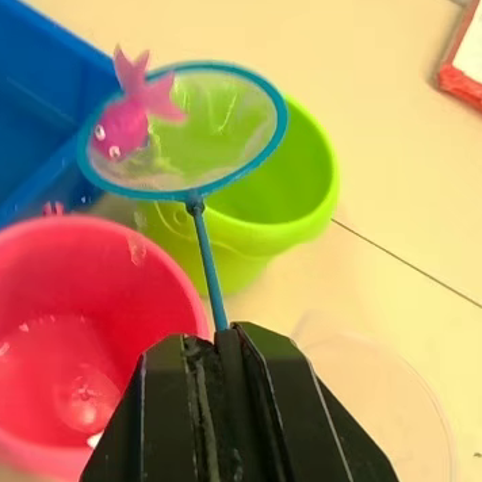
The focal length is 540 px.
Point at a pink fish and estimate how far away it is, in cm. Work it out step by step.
Location: (121, 132)
Edges: (115, 101), (181, 120)
Apparent span = √((181 − 115)² + (120 − 101)²) = 69 px
Real span ≈ 2.7 cm
Depth = focal length × real span ÷ apparent span = 540 × 2.7 ÷ 69 = 21.1 cm
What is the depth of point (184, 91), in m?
0.21
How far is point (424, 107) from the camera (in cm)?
49.5
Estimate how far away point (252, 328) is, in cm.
8.7
